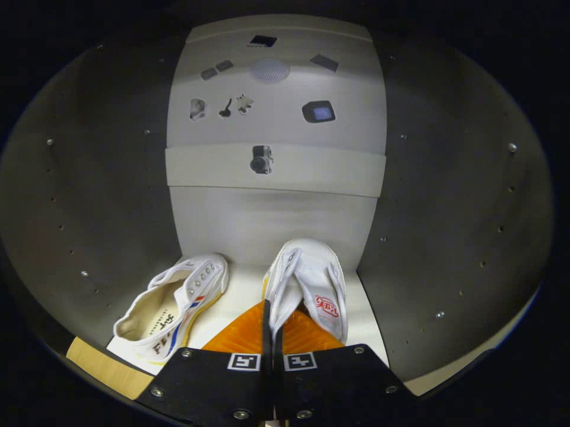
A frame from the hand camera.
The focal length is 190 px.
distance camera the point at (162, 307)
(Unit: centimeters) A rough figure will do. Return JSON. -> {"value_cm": 19}
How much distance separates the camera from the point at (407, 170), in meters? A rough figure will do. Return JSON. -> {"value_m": 0.19}
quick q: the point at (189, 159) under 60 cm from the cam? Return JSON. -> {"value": true}
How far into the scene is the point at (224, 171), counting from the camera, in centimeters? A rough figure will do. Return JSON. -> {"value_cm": 27}
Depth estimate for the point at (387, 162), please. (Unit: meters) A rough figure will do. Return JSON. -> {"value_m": 0.25}
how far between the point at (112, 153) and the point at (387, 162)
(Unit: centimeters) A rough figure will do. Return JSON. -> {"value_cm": 36}
